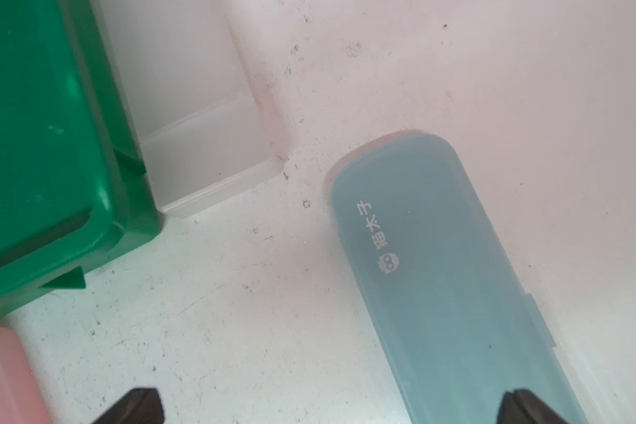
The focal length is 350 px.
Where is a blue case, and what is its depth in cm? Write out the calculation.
Pixel: (466, 343)
Opposite edges: (387, 358), (533, 301)
Span in pixels = √((533 − 387)² + (358 − 301)²) = 157 px
Actual span ≈ 8.5 cm
Distance from the camera = focal length × actual span ÷ span in pixels = 350 × 8.5 ÷ 157 = 18.9 cm
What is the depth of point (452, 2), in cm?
23.5
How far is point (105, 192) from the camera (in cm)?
16.8
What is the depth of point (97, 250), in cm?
17.2
